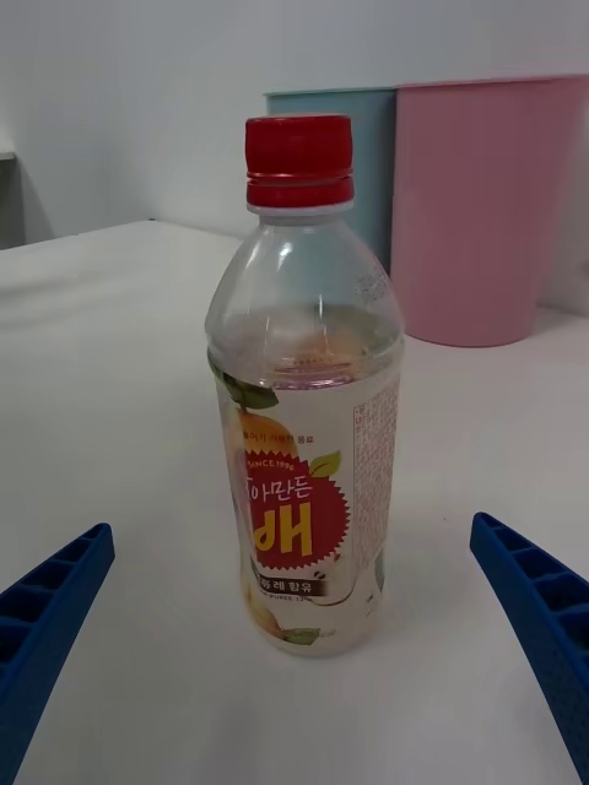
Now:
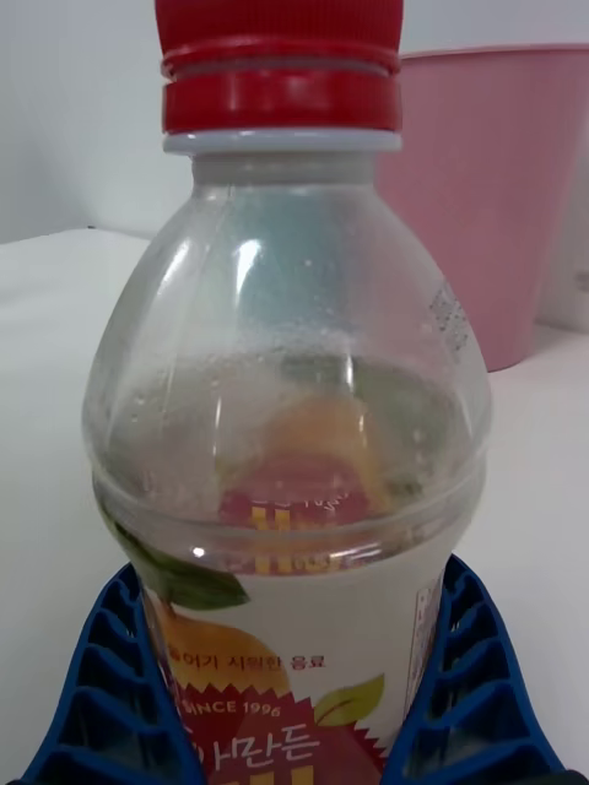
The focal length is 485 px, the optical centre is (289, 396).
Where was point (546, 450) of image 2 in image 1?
[528, 406]
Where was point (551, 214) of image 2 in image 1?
[547, 211]
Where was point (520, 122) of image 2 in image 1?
[516, 137]
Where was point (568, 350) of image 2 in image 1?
[568, 330]
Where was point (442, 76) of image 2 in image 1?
[450, 101]
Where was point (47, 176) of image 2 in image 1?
[114, 174]
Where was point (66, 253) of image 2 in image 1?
[132, 243]
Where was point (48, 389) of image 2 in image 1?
[128, 353]
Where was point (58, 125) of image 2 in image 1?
[126, 129]
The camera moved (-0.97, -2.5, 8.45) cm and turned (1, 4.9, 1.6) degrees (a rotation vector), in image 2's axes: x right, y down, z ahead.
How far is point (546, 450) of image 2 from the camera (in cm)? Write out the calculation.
Same point in image 1: (528, 406)
Lens distortion: small
With the camera's turn undone = (528, 406) rotated by (-1, -4.9, -1.6) degrees = (479, 408)
Disparity in x = 479 − 546 = -67 px
Pixels from centre = 479 − 289 = 190 px
Depth = (focal length × move right − pixels from centre × move ahead) ÷ disparity = (485 × (-0.97) − 190 × 8.45) ÷ (-67) = (-470.45 − 1605.5) ÷ (-67) = -2075.95 ÷ (-67) = 31.0 cm
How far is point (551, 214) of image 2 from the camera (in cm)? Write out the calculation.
Same point in image 1: (547, 211)
Lens distortion: small
With the camera's turn undone = (547, 211) rotated by (-1, -4.9, -1.6) degrees = (490, 221)
Disparity in x = 490 − 551 = -61 px
Pixels from centre = 490 − 289 = 201 px
Depth = (focal length × move right − pixels from centre × move ahead) ÷ disparity = (485 × (-0.97) − 201 × 8.45) ÷ (-61) = (-470.45 − 1698.45) ÷ (-61) = -2168.9 ÷ (-61) = 35.6 cm
